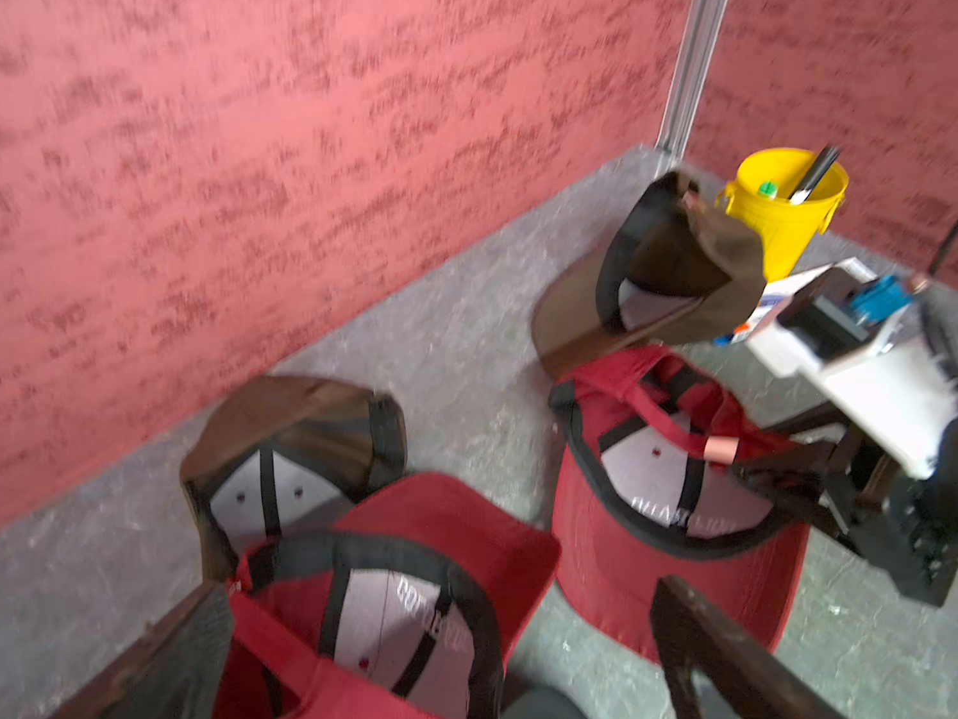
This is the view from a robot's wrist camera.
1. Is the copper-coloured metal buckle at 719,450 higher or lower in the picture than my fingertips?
higher
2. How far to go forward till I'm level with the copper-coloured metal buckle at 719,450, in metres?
approximately 0.199 m
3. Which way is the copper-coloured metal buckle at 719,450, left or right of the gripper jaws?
right
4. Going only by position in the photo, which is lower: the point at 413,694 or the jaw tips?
the point at 413,694
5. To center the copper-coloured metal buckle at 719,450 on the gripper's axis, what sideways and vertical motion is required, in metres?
right 0.212 m, down 0.120 m
